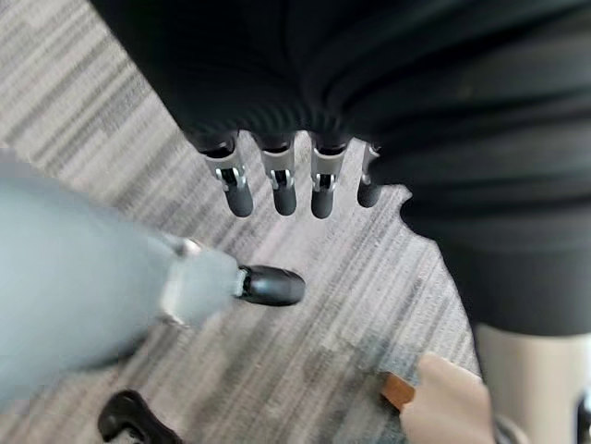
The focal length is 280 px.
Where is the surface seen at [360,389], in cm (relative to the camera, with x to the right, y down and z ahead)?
(10.0, 27.6, 48.8)

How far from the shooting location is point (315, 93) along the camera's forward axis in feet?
0.23

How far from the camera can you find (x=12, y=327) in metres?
0.09

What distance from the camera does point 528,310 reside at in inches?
2.47

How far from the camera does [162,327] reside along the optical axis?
0.46 meters

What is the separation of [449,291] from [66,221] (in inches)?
22.60

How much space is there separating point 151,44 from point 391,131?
0.06 metres

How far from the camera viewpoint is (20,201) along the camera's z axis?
9.4 cm

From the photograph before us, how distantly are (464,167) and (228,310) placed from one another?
18.81 inches

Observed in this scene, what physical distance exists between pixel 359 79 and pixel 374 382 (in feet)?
1.76

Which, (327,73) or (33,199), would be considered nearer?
(327,73)

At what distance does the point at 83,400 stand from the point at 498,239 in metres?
0.60

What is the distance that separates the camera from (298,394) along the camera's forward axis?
1.560 feet

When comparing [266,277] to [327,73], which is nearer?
[327,73]

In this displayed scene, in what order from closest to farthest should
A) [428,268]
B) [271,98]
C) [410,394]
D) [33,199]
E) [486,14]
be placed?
[486,14], [271,98], [33,199], [410,394], [428,268]

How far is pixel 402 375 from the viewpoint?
49.9cm

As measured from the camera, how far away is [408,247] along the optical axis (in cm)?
53.6

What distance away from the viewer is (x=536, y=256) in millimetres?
57

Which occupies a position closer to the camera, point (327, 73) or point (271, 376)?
point (327, 73)

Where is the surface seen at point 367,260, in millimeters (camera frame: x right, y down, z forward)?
(120, 55, 524)

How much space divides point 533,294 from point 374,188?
0.11m

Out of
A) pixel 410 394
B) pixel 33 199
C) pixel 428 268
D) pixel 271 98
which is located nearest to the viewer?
pixel 271 98

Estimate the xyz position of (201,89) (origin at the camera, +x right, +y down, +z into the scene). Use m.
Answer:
(-0.027, -0.038, 0.075)
